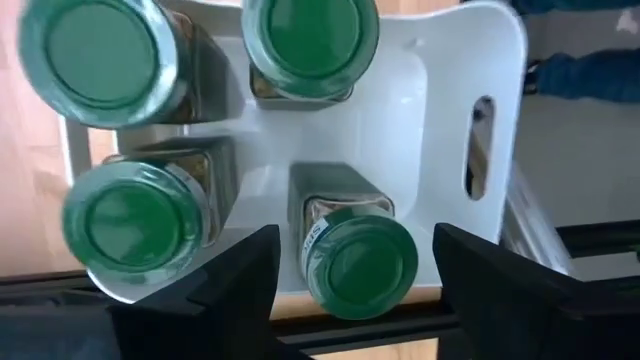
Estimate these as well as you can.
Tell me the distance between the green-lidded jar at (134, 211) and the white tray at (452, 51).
17 centimeters

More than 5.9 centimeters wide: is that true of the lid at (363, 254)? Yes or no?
no

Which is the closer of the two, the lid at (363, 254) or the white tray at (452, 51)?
the lid

